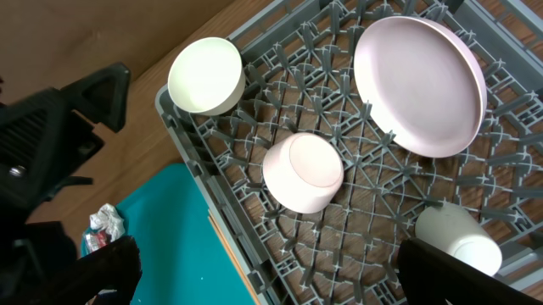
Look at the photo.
- what sideways move puts the gripper in line with the small white bowl at pixel (206, 77)? Answer in a sentence.
- Relative to the jaws, the side-to-side position of the small white bowl at pixel (206, 77) is 9.8cm to the left.
- Tell me whether the jaws would still fall short of the small white bowl at pixel (206, 77) once pushed 20cm along their axis. (Y/N)
- Y
